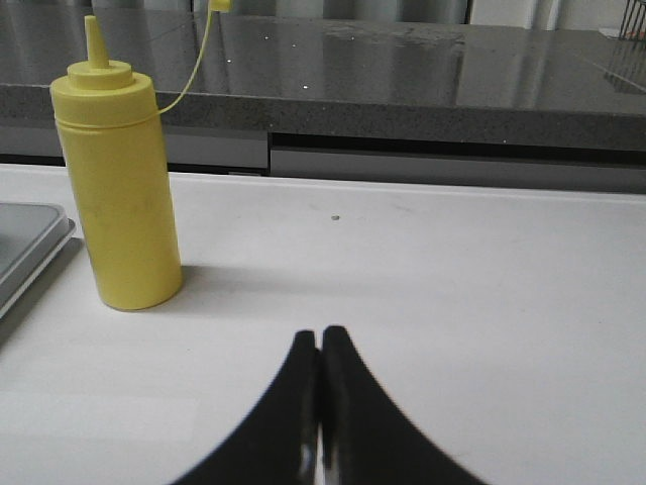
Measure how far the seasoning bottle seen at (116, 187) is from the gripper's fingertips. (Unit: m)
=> 0.245
